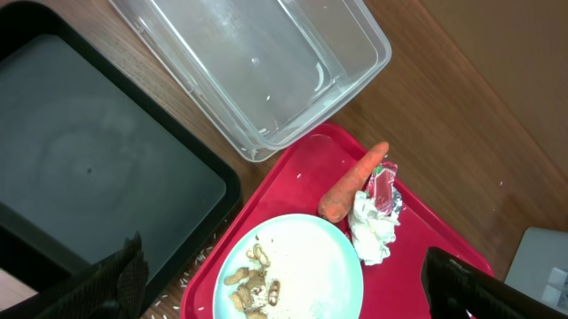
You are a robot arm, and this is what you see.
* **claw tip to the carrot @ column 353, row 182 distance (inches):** 10.9
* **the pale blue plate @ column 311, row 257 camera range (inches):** 13.9
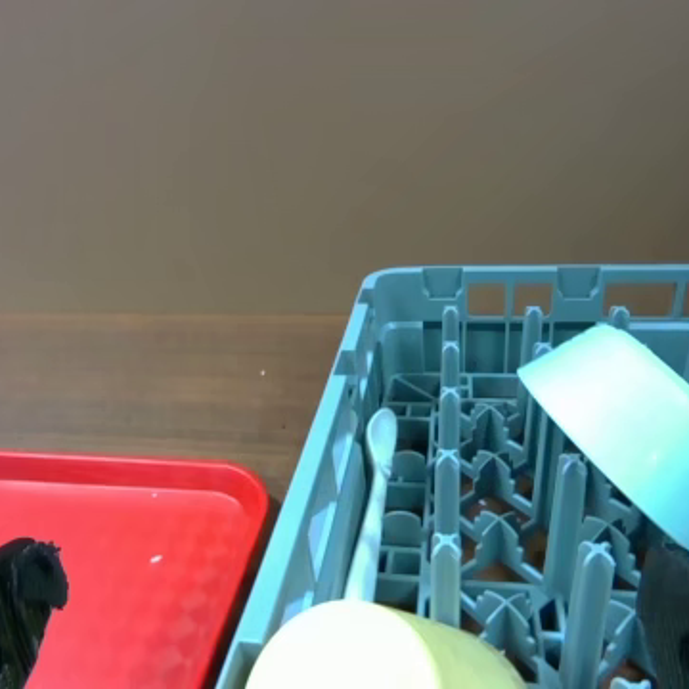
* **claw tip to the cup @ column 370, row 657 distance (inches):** 3.2
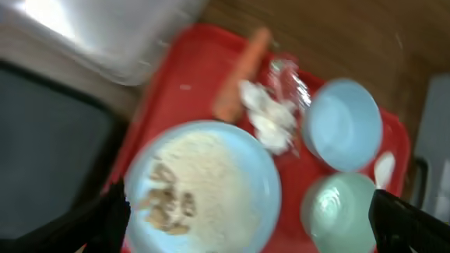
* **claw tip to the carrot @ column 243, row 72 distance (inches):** 9.0
